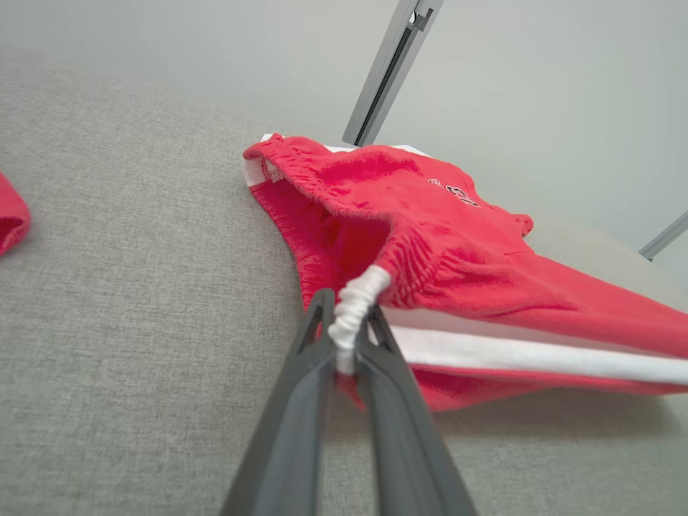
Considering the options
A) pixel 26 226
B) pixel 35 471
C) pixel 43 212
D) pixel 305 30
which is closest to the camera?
pixel 35 471

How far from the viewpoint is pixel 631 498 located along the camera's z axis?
18.2 centimetres

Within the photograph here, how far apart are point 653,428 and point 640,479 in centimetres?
5.3

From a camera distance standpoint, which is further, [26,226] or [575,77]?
[575,77]

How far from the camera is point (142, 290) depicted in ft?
0.516

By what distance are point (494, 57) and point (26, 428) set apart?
801 millimetres

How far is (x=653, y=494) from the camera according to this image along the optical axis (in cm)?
19.0

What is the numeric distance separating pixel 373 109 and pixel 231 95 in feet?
0.881

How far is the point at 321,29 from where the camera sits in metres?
0.599

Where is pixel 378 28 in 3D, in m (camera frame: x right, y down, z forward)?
(0.059, -0.391, 0.608)

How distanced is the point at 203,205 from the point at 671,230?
1.367m

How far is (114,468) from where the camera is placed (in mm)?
111

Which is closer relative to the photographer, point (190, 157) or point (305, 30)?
point (190, 157)

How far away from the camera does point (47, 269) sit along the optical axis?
0.484ft

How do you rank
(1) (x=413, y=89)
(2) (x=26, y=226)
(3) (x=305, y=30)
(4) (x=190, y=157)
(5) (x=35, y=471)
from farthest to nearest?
(1) (x=413, y=89), (3) (x=305, y=30), (4) (x=190, y=157), (2) (x=26, y=226), (5) (x=35, y=471)

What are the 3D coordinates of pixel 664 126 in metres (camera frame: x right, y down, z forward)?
(0.759, -0.313, 0.799)

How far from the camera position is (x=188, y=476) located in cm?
11.7

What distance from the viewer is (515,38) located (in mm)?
642

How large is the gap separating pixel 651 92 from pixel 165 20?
0.964m

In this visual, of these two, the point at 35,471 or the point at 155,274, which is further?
the point at 155,274

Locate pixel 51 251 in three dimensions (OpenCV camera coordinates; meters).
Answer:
(-0.128, -0.003, 0.154)

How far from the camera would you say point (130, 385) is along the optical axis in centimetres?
12.9

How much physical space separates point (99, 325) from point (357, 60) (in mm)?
640
